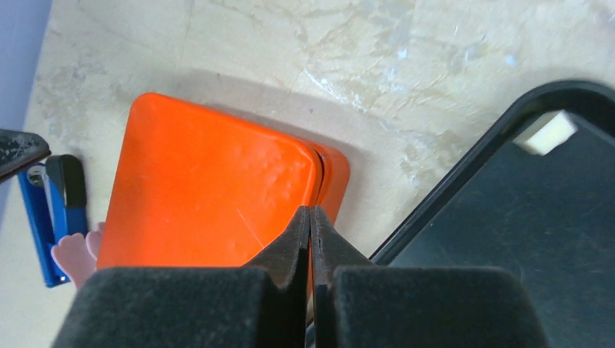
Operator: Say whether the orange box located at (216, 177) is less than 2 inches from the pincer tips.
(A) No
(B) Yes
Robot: (A)
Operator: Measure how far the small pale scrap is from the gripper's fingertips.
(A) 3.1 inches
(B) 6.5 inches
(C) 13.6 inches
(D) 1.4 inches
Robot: (B)
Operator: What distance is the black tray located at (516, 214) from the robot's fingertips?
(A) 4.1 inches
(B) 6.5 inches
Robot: (B)
